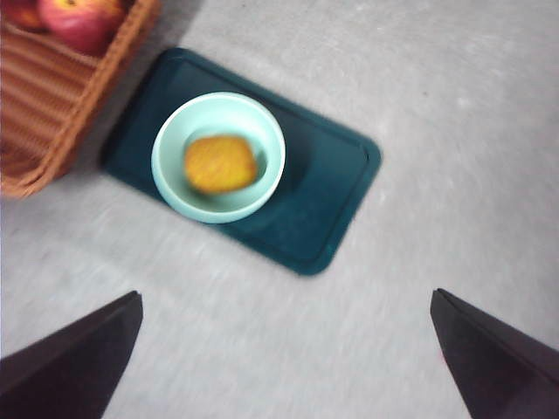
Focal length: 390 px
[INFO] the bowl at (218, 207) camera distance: 374 millimeters
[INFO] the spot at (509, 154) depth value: 414 millimeters
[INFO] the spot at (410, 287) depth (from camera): 396 millimeters
